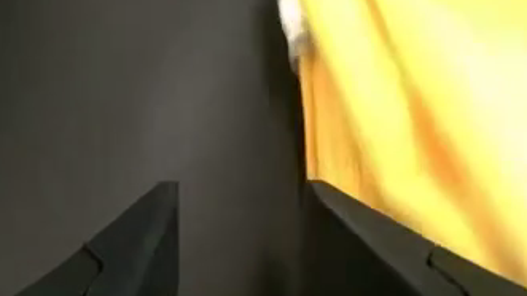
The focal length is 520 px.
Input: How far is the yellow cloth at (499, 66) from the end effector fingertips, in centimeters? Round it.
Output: It measures 8 centimeters.
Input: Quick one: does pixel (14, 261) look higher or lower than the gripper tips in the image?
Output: Pixel (14, 261) is lower in the image.
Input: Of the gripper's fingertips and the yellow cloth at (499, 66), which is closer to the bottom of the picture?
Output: The gripper's fingertips are nearer the bottom of the picture than the yellow cloth at (499, 66).
